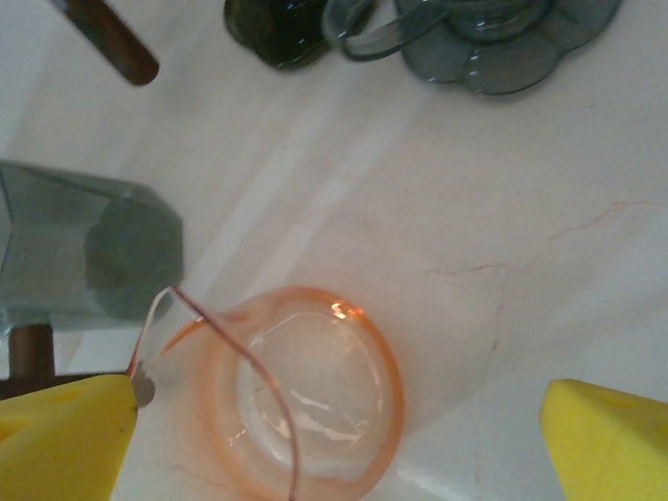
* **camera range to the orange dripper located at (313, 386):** 20.8 cm.
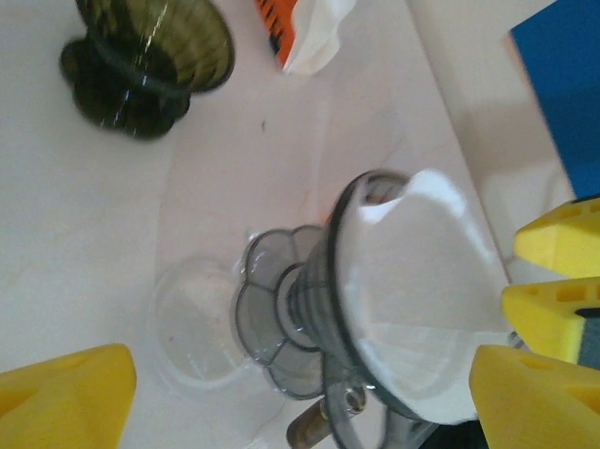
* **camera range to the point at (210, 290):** 30.6 cm.
